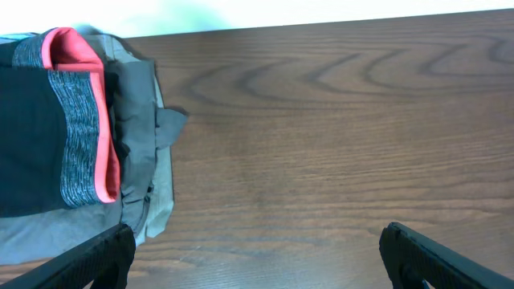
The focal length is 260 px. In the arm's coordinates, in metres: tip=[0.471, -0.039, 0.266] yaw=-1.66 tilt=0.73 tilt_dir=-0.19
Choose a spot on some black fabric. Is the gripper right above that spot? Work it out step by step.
Black fabric: pixel (33, 120)
Spot straight below the gripper: (240, 223)
Offset right in the image ≈ -0.223 m
Offset up in the image ≈ 0.104 m
Image right, in the arm's axes = (cos(yaw), sin(yaw)) = (cos(-1.66), sin(-1.66)) = (-0.089, -0.996)
Image up, in the arm's axes = (-sin(yaw), cos(yaw)) = (0.996, -0.089)
Move = offset right * image right + offset up * image up = -0.223 * (-0.089, -0.996) + 0.104 * (0.996, -0.089) = (0.123, 0.213) m
New position = tip + move = (0.471, -0.039) + (0.123, 0.213) = (0.594, 0.174) m
Distance to move = sqrt(0.123^2 + 0.213^2) = 0.246 m
Lined up (within 0.02 m)? 0.246 >= 0.02, so no
